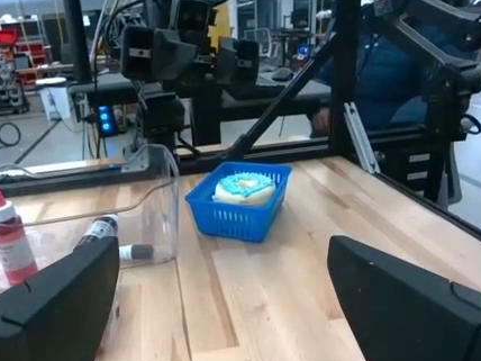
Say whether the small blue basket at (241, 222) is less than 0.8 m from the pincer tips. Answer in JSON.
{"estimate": true}

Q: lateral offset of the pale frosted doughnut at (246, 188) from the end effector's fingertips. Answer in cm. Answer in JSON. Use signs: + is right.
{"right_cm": 5.9}

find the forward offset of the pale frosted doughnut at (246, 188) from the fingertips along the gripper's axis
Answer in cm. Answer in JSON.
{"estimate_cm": 35.2}

